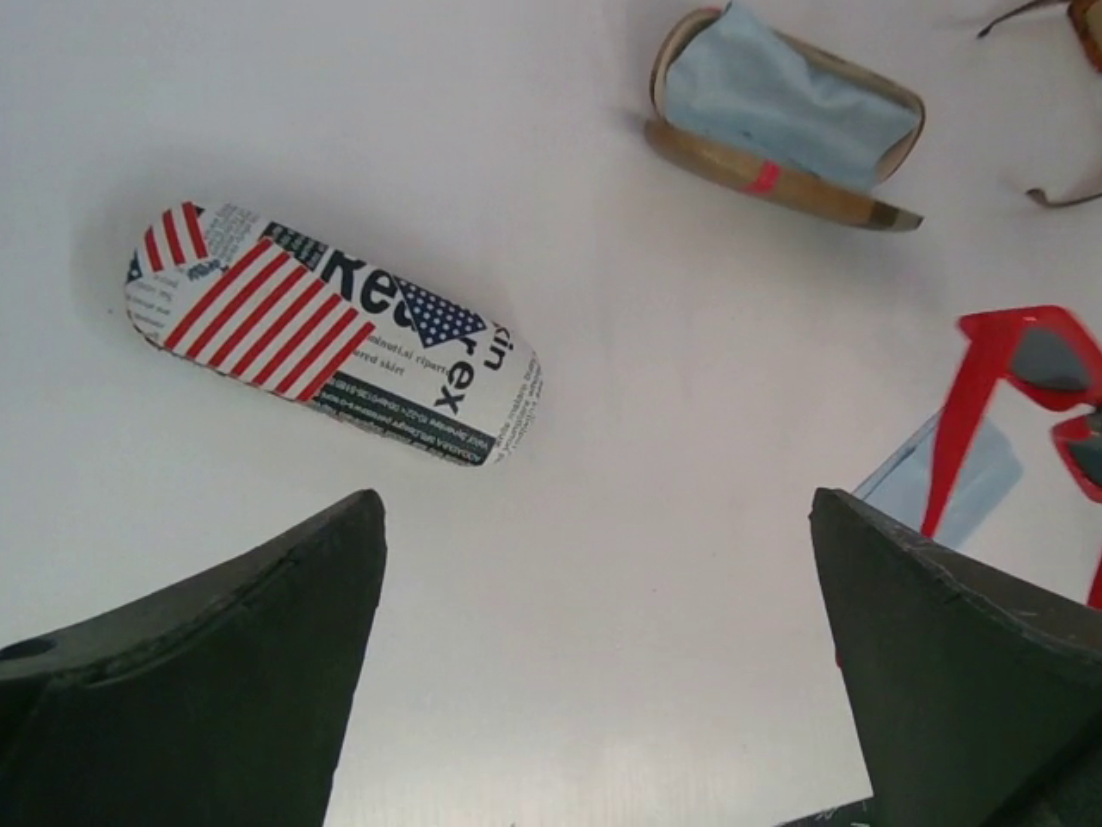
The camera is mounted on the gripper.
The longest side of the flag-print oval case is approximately 6.1 inches.
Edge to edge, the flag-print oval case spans 2.3 inches.
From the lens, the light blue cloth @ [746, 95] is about 15.1 inches away.
